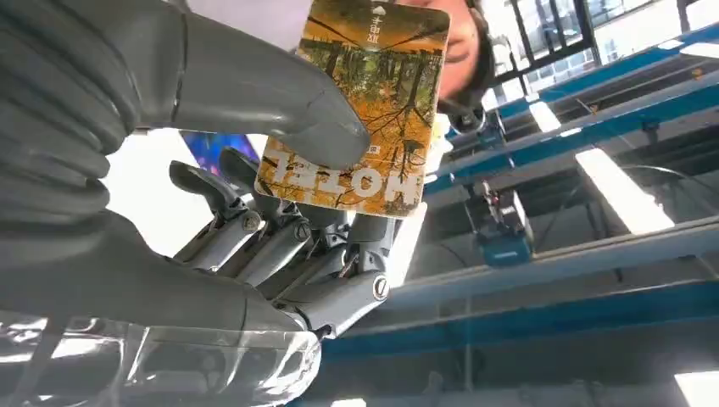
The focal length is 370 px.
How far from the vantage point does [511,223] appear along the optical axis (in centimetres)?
202.8

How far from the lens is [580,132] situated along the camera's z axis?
3.75 meters

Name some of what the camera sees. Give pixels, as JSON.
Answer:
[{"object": "card", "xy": [359, 111]}]

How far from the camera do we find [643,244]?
1930 millimetres

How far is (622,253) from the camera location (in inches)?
77.98
